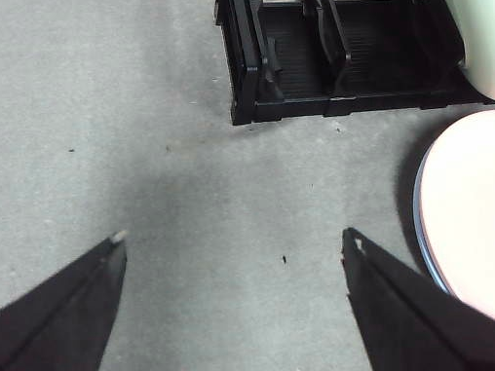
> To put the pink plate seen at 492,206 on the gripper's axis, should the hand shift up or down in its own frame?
down
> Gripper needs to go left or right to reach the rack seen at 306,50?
right
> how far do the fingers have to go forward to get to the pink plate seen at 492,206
approx. 21.1 centimeters
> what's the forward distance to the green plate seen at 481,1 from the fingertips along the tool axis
approx. 18.2 centimeters
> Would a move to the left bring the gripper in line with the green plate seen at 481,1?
no
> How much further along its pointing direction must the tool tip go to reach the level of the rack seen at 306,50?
approx. 30.4 centimeters
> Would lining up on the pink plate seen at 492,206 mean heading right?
yes
